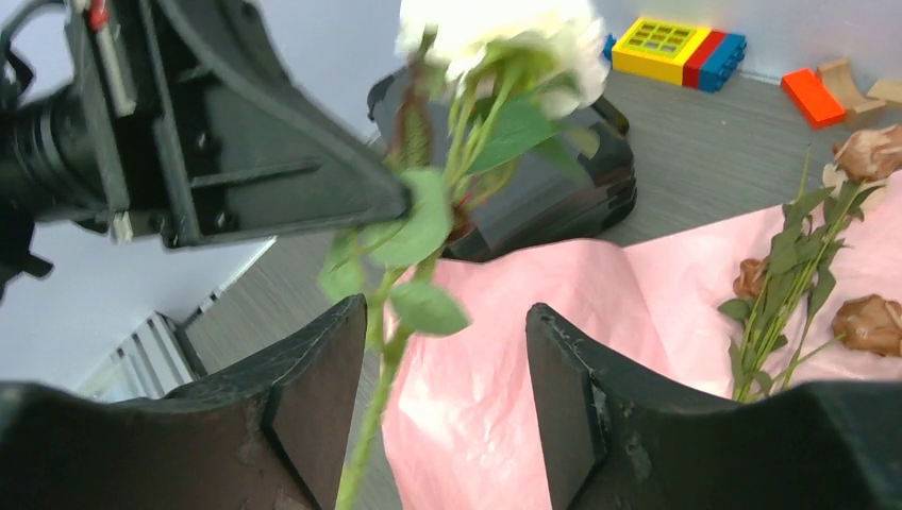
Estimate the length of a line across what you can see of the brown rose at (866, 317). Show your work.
Physical span ≈ 4.0 cm
Edges: (866, 296), (866, 351)
Apparent span = 351 - 296 = 55 px
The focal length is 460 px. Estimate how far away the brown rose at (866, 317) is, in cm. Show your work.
Depth = focal length * physical span / apparent span = 460 * 4.0 / 55 = 33.5 cm
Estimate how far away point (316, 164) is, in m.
0.165
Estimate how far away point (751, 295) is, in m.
0.394
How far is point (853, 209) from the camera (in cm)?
38.6
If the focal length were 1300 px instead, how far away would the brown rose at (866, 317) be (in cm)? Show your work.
Depth = focal length * physical span / apparent span = 1300 * 4.0 / 55 = 94.5 cm
